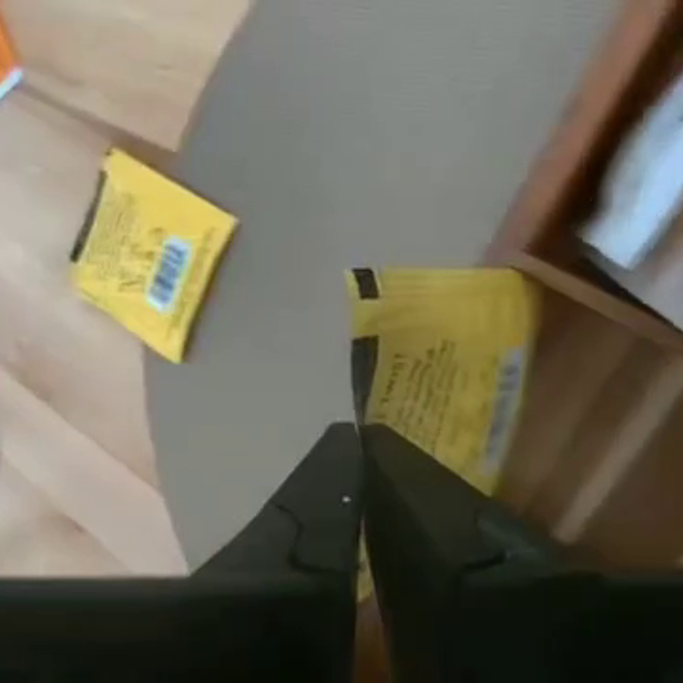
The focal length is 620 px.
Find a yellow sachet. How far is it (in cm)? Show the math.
Position in the image: (160, 234)
Edges: (119, 319), (173, 183)
Apparent size = √((173 - 119)² + (319 - 183)²) = 146 px
Actual size ≈ 6.3 cm
Distance from the camera = focal length · actual size / apparent size = 620 · 6.3 / 146 = 26.8 cm
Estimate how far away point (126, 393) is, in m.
0.276
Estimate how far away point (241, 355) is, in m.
0.242
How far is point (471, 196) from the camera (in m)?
0.192
